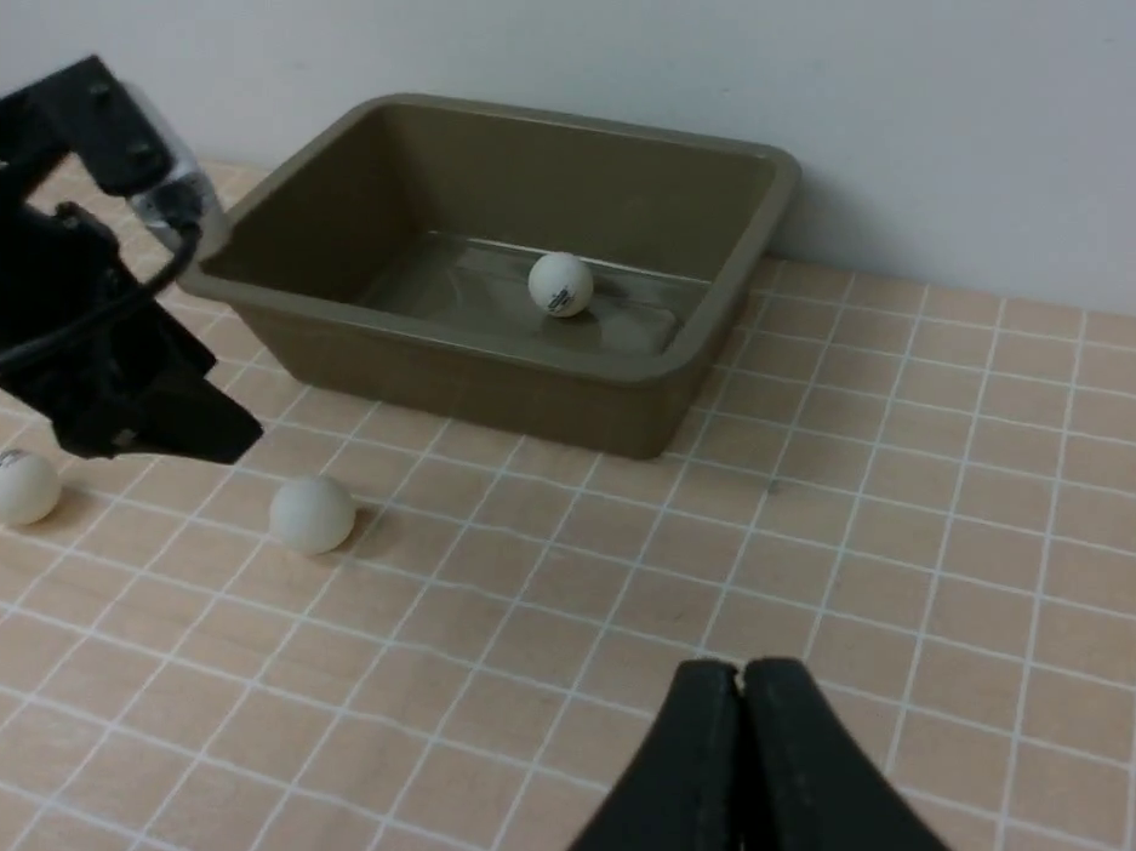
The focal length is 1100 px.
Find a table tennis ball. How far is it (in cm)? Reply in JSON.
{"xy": [15, 483], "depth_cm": 56.7}
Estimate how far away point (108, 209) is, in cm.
81.6
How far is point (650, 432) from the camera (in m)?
0.58
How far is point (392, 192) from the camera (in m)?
0.74
